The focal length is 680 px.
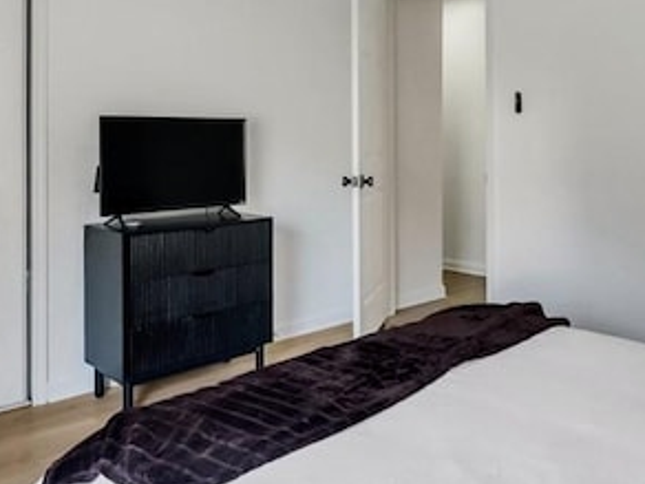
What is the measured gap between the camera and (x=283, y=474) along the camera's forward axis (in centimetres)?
131

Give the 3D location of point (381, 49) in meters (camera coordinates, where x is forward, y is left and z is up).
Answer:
(3.87, -0.35, 1.14)

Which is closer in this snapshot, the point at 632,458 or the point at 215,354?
the point at 632,458

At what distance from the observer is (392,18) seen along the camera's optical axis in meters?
4.32

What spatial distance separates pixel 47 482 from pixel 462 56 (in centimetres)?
498

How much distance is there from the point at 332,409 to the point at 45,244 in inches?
83.8

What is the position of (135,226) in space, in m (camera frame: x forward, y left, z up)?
(3.19, 0.83, 0.09)

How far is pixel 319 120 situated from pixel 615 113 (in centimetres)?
181

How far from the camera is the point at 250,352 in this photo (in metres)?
3.65

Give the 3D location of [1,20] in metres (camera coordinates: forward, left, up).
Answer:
(3.05, 1.40, 0.98)

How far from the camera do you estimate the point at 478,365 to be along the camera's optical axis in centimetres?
184

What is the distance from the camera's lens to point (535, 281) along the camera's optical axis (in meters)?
3.53

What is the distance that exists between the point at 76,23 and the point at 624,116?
2.61 m

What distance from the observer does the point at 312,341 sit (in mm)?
4101

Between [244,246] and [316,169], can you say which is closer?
[244,246]

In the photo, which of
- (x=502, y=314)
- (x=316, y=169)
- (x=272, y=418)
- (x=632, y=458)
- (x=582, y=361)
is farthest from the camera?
(x=316, y=169)

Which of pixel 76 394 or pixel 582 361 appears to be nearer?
pixel 582 361

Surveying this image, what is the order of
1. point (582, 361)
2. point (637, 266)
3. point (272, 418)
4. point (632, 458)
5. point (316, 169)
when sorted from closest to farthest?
1. point (632, 458)
2. point (272, 418)
3. point (582, 361)
4. point (637, 266)
5. point (316, 169)

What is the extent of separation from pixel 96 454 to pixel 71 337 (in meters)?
2.07

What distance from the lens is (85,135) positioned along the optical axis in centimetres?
330

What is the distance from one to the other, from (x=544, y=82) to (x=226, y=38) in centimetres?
174

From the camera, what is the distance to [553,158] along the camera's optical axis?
11.0 ft

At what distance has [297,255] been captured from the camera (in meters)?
4.18
